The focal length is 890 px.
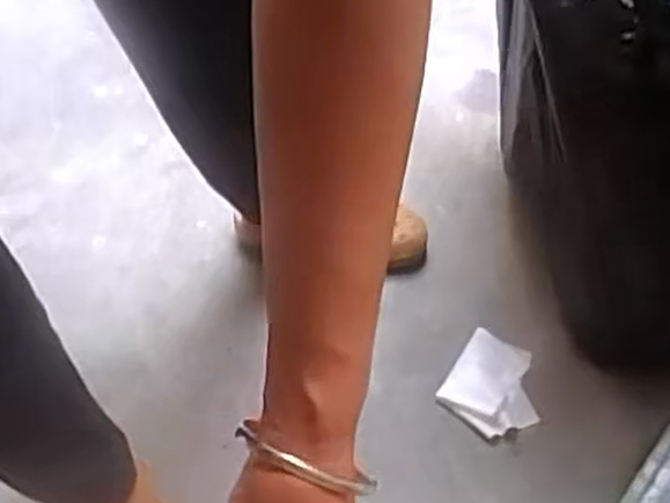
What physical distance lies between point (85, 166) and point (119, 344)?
31.5cm

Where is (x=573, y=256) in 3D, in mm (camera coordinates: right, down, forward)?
(243, 5, 906)

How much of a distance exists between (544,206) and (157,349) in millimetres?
464

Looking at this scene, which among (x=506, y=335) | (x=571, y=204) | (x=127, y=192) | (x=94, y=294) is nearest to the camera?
(x=571, y=204)

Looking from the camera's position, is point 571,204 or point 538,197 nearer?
point 571,204

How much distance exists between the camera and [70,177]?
122.7 centimetres

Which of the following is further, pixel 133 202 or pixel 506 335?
pixel 133 202

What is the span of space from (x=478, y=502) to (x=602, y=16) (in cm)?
46.3

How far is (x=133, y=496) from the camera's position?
842 millimetres

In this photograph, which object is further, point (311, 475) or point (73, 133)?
point (73, 133)

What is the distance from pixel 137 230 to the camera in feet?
3.776

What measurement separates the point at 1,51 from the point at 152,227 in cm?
52.5

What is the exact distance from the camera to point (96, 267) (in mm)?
1115

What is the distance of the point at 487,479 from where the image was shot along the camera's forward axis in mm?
876

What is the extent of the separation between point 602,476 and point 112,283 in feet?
1.990

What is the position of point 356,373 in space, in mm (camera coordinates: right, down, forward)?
(8, 47, 343)

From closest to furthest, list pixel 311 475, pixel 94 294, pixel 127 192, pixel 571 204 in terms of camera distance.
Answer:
pixel 311 475 < pixel 571 204 < pixel 94 294 < pixel 127 192

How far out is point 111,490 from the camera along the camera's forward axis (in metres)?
0.791

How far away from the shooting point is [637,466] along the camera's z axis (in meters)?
0.838

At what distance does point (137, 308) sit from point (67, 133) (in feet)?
1.146

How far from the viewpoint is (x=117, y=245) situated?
114.1 centimetres

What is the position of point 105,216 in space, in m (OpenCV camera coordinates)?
(-0.300, -0.046, 1.178)

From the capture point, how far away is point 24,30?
4.991ft
